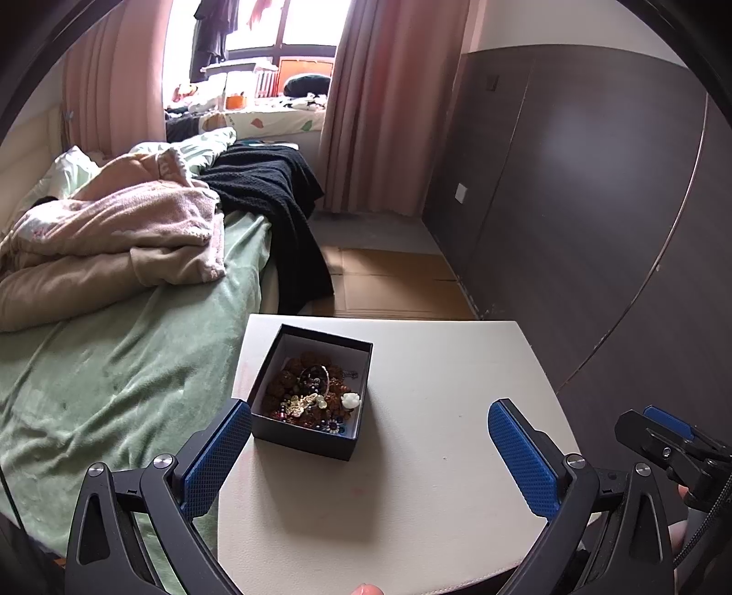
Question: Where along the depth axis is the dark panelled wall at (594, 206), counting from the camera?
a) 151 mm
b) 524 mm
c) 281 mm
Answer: b) 524 mm

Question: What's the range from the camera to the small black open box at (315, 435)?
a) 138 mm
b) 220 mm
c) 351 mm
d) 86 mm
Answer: b) 220 mm

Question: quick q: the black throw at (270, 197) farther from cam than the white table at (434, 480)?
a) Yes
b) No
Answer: a) Yes

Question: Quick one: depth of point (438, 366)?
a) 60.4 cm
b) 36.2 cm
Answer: b) 36.2 cm

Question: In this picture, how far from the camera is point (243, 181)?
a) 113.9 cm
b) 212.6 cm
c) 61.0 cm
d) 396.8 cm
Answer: c) 61.0 cm

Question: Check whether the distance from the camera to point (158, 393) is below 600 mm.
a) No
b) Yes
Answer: b) Yes

